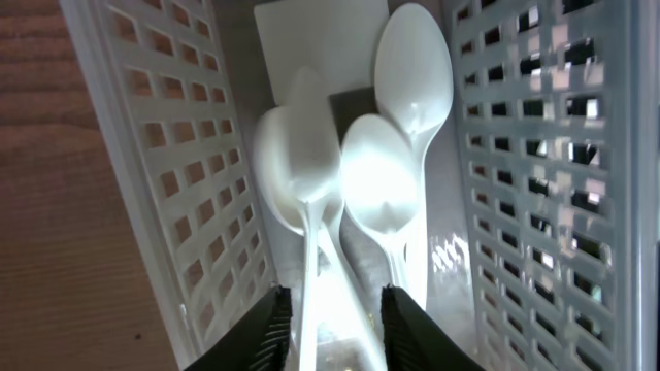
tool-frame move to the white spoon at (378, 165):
2.2 cm to the right, 1.3 cm up, 7.2 cm forward.
